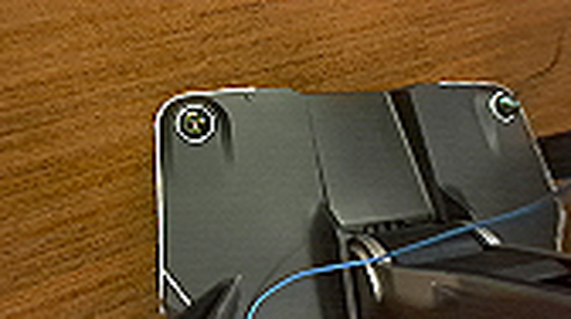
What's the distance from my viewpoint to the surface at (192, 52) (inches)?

approx. 23.8 in

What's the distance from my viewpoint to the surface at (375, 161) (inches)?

approx. 20.3 in

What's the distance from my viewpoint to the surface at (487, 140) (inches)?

approx. 21.7 in

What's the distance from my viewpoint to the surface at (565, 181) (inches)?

approx. 24.4 in

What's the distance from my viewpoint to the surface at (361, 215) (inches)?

approx. 18.5 in

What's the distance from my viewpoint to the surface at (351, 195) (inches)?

approx. 19.0 in

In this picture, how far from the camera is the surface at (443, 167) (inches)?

approx. 20.4 in

